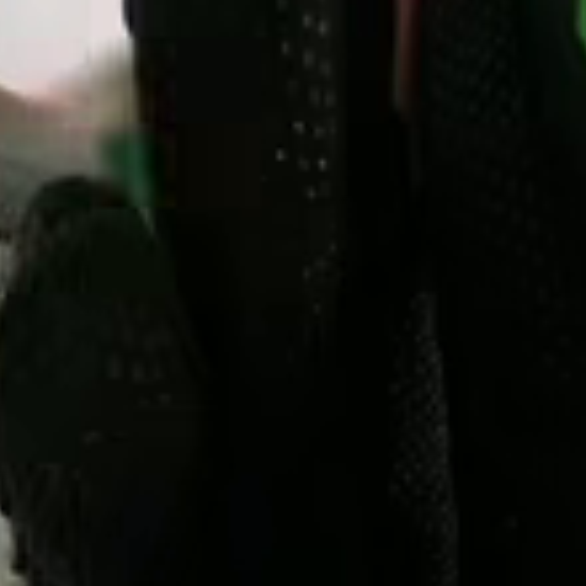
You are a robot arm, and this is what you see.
the surface at x=29, y=13 camera range:
0.326 meters
depth to the surface at x=29, y=23:
0.330 meters
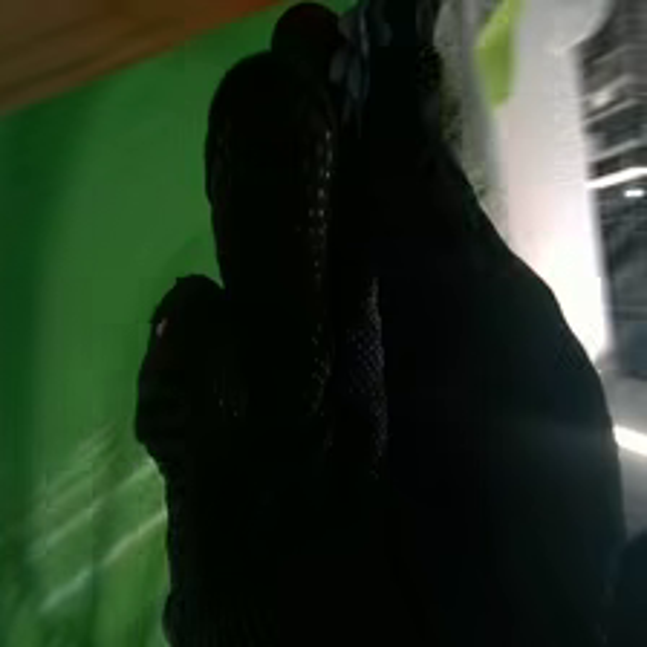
the surface at x=524, y=194 camera range:
2.678 meters
depth to the surface at x=492, y=137:
2.703 meters
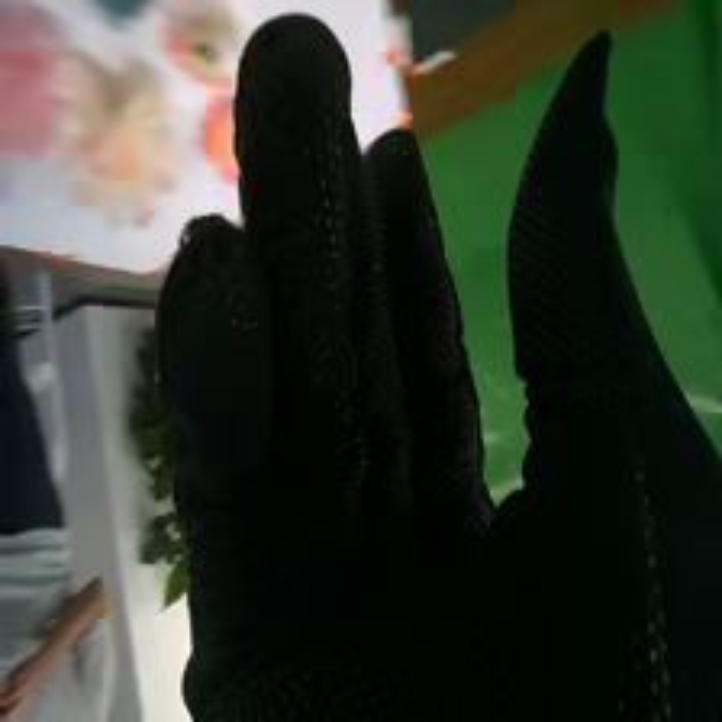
the surface at x=410, y=101 camera range:
0.321 meters
depth to the surface at x=153, y=520:
2.902 meters
